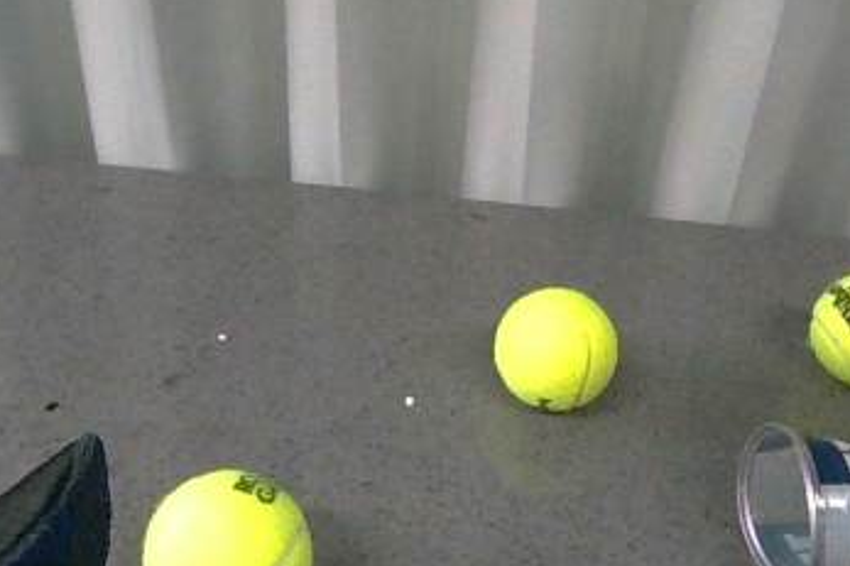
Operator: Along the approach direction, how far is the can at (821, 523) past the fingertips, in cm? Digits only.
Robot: 22.7
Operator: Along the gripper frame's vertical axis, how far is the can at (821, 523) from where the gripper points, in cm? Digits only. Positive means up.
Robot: -22.9
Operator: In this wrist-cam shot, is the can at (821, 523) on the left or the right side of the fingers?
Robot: right
